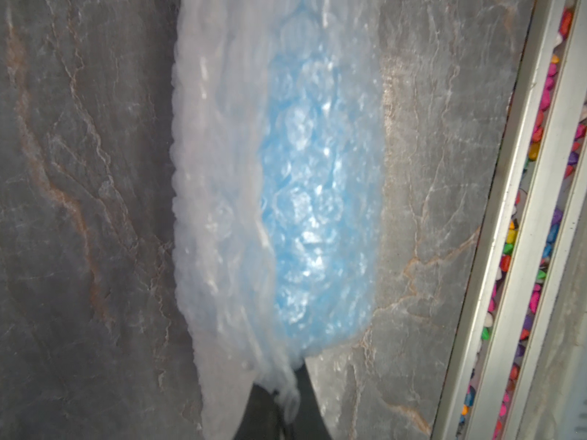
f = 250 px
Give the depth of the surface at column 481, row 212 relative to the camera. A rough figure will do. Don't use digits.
seventeen centimetres

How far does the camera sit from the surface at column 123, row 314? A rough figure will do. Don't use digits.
fifteen centimetres

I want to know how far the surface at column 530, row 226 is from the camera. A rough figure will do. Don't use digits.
eighteen centimetres

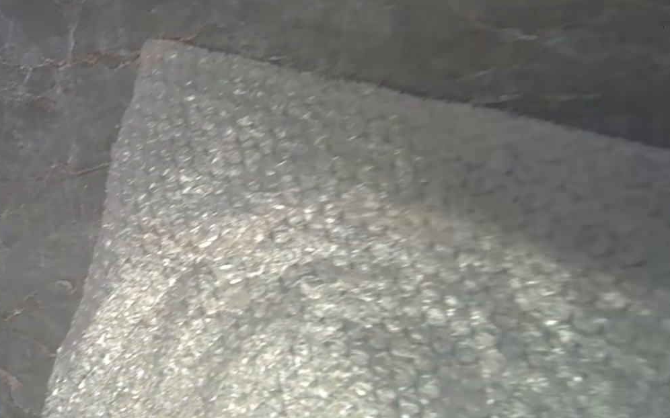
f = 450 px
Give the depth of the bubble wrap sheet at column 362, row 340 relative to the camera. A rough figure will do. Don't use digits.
twenty-two centimetres

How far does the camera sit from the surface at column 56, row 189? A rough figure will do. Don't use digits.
twenty-five centimetres

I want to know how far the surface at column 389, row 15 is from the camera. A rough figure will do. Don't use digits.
twenty-two centimetres

